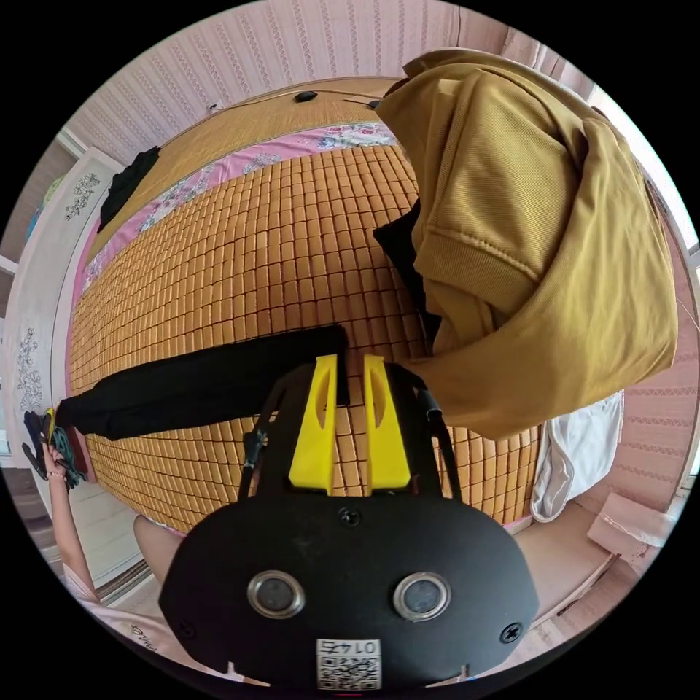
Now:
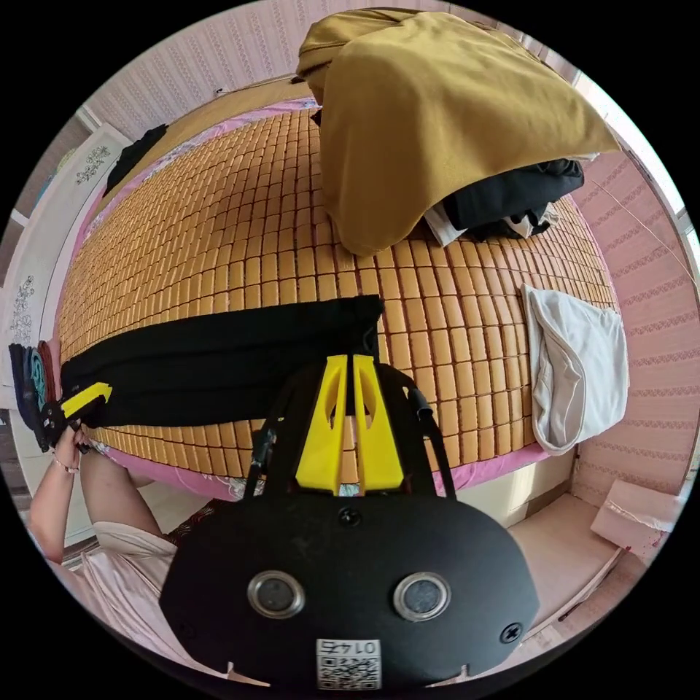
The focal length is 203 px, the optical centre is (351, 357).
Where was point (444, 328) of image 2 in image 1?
[481, 459]
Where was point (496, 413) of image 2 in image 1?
[506, 502]
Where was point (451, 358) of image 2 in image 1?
[482, 478]
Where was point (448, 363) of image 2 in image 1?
[480, 481]
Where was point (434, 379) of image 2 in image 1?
[469, 492]
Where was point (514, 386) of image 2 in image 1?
[522, 483]
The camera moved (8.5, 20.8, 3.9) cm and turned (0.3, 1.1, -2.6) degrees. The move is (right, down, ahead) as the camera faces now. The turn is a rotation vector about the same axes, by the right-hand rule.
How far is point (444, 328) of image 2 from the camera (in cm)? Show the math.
Match in image 1: (481, 459)
Lens distortion: too large to triangulate
Depth by eye ≈ 22.6 cm
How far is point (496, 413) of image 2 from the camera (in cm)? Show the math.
Match in image 1: (506, 502)
Lens distortion: too large to triangulate
Depth by eye ≈ 21.1 cm
